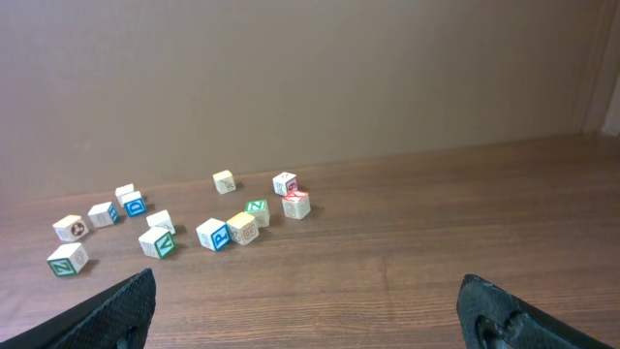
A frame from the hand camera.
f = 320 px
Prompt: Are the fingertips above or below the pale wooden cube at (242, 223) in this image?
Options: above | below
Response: below

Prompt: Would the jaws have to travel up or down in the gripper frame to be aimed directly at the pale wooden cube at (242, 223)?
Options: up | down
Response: down

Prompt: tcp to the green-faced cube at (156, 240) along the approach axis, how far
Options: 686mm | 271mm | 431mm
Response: 271mm

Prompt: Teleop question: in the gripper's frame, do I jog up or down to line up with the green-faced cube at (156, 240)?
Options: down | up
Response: down

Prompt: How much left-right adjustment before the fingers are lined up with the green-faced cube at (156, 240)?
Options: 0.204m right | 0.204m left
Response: 0.204m left

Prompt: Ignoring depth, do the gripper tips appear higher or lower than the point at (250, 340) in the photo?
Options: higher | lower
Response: higher

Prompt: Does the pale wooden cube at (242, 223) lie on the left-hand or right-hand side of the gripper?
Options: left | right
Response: left

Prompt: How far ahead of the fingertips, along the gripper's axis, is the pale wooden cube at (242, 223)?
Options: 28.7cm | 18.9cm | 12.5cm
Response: 28.7cm

